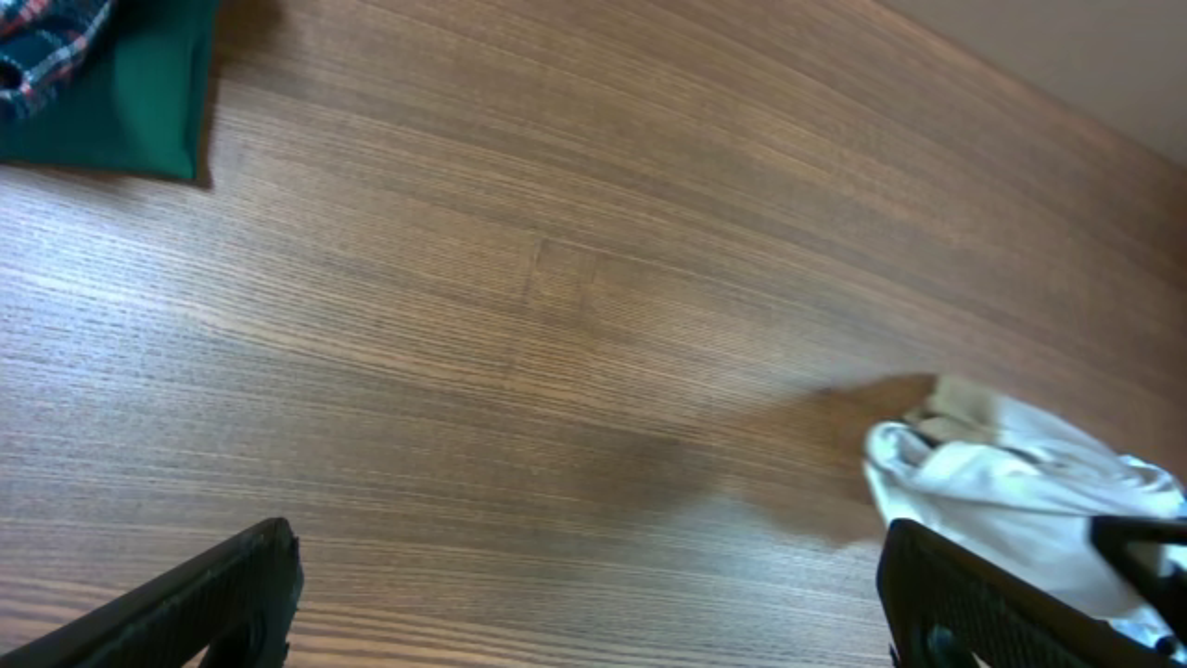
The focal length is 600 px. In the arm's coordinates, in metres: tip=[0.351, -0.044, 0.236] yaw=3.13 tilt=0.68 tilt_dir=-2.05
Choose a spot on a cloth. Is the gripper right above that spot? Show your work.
Cloth: at (43, 49)
Spot straight below the gripper: (432, 457)
Gap right in the picture: about -0.164 m
Gap up in the picture: about 0.163 m
Picture right, in the arm's axes = (cos(yaw), sin(yaw)) = (cos(3.13), sin(3.13)) = (-1.000, 0.012)
Picture up, in the arm's axes = (-sin(yaw), cos(yaw)) = (-0.012, -1.000)
Move = gap right * picture right + gap up * picture up = -0.164 * (-1.000, 0.012) + 0.163 * (-0.012, -1.000) = (0.162, -0.165) m
New position = tip + move = (0.351, -0.044) + (0.162, -0.165) = (0.513, -0.209) m
Length of the move = sqrt(0.162^2 + (-0.165)^2) = 0.231 m
Lined up (within 0.02 m)? 0.231 >= 0.02, so no
